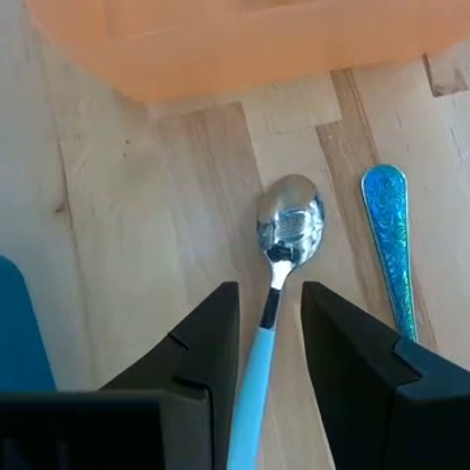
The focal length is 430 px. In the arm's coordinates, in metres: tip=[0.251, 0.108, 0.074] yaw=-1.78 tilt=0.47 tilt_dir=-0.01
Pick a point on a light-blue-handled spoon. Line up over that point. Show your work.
Light-blue-handled spoon: at (289, 229)
Spot straight below the gripper: (281, 292)
Gap right in the picture ~ 0.003 m
Gap up in the picture ~ 0.028 m
Picture right, in the arm's axes = (cos(yaw), sin(yaw)) = (cos(-1.78), sin(-1.78)) = (-0.208, -0.978)
Picture up, in the arm's axes = (-sin(yaw), cos(yaw)) = (0.978, -0.208)
Move = gap right * picture right + gap up * picture up = 0.003 * (-0.208, -0.978) + 0.028 * (0.978, -0.208) = (0.027, -0.009) m
Goal = tip + move = (0.251, 0.108) + (0.027, -0.009) = (0.278, 0.099) m
Length of the move = sqrt(0.027**2 + (-0.009)**2) = 0.028 m
Lined up already (within 0.02 m)? 0.028 >= 0.02, so no
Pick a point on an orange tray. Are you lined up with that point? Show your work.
Orange tray: at (255, 47)
Spot straight below the gripper: (281, 292)
Gap right in the picture ~ -0.009 m
Gap up in the picture ~ 0.091 m
Picture right, in the arm's axes = (cos(yaw), sin(yaw)) = (cos(-1.78), sin(-1.78)) = (-0.208, -0.978)
Picture up, in the arm's axes = (-sin(yaw), cos(yaw)) = (0.978, -0.208)
Move = gap right * picture right + gap up * picture up = -0.009 * (-0.208, -0.978) + 0.091 * (0.978, -0.208) = (0.091, -0.010) m
Goal = tip + move = (0.251, 0.108) + (0.091, -0.010) = (0.342, 0.098) m
Length of the move = sqrt(0.091**2 + (-0.010)**2) = 0.092 m
Lined up (within 0.02 m)? 0.092 >= 0.02, so no
